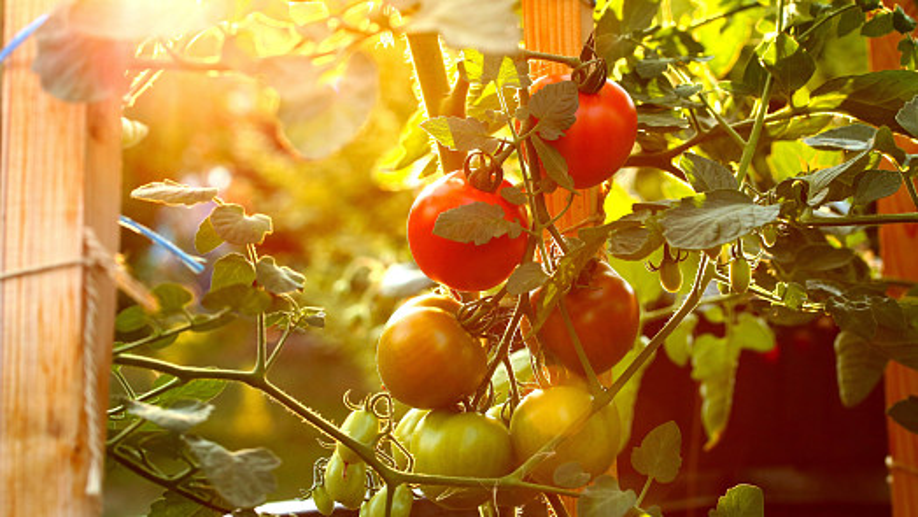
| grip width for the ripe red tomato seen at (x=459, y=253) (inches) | 2.8 |
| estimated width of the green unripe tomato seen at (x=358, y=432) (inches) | 0.8 |
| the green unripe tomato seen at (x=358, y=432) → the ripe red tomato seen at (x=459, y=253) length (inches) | 4.8 |
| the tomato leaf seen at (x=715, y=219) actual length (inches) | 2.6 |
